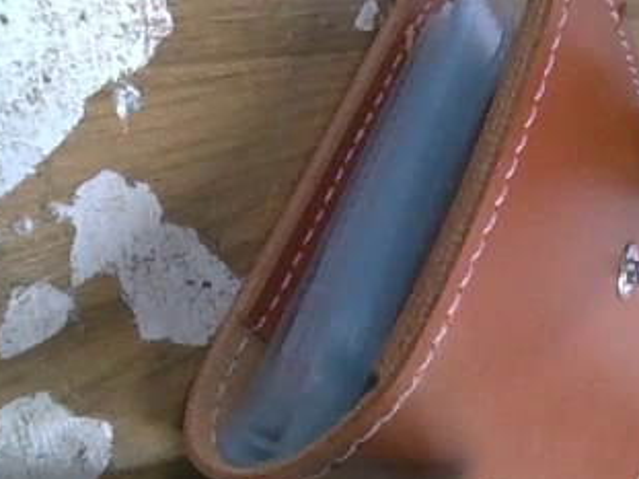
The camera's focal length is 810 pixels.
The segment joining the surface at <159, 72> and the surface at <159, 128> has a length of 6 millimeters.
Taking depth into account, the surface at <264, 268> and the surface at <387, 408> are 25 millimeters apart.
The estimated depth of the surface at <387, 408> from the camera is 79 millimeters.
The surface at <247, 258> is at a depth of 94 millimeters.
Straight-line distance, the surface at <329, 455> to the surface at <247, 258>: 26 millimeters.
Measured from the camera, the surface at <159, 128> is 83 millimeters away.
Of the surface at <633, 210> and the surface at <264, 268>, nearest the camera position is the surface at <264, 268>.
